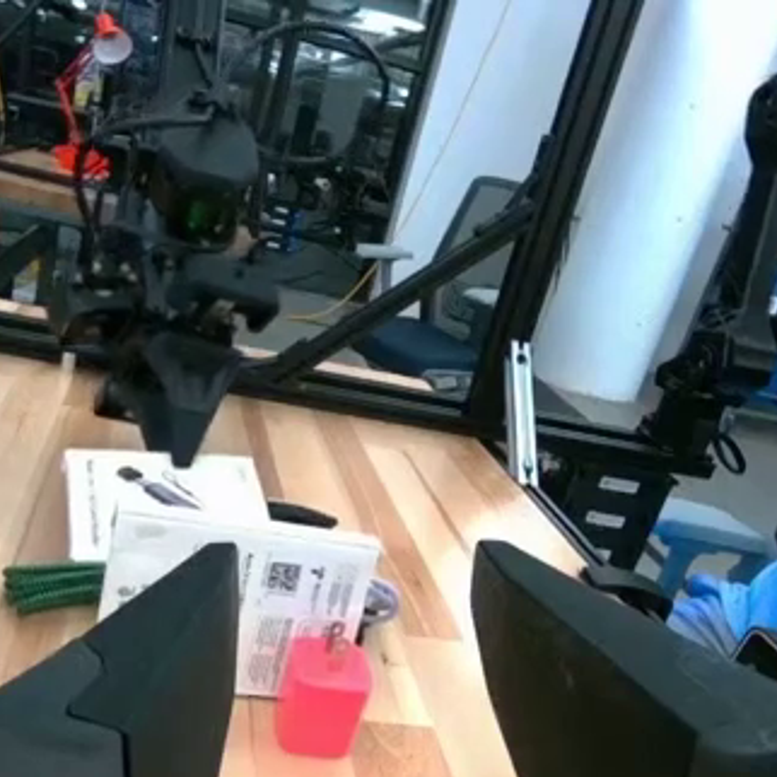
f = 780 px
**Question:** How broad is the pink plug?
**Answer:** about 3.5 centimetres

**Question:** How long is the pink plug?
**Answer:** about 5.4 centimetres

**Question:** Give me the range from the camera to the pink plug.
**Answer:** about 32.6 centimetres

